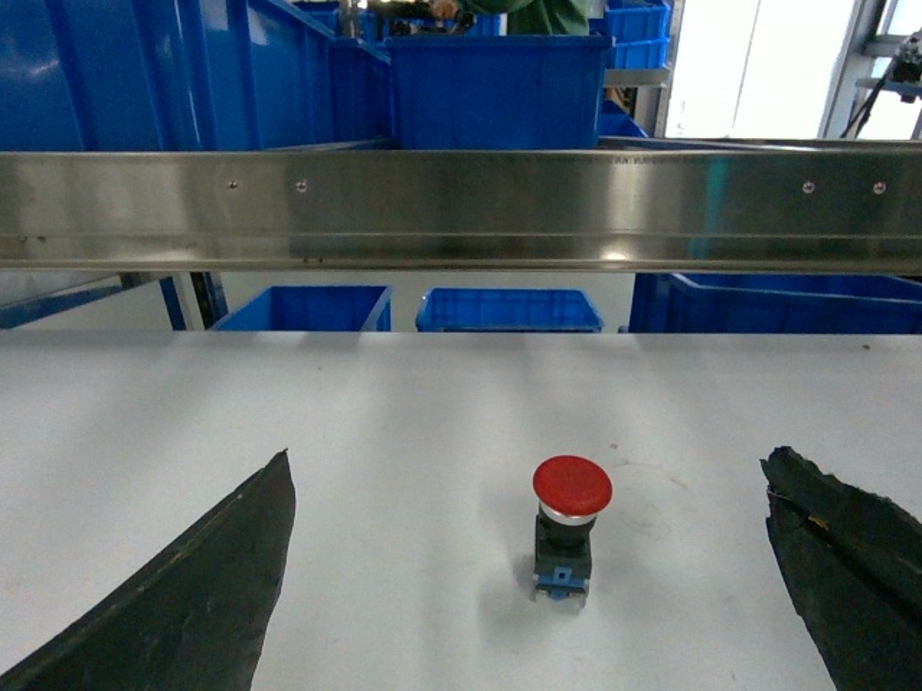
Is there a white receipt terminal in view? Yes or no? No.
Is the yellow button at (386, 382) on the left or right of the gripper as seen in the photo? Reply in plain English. There isn't a yellow button in this view.
Where in the image can you see a red button? (572, 526)
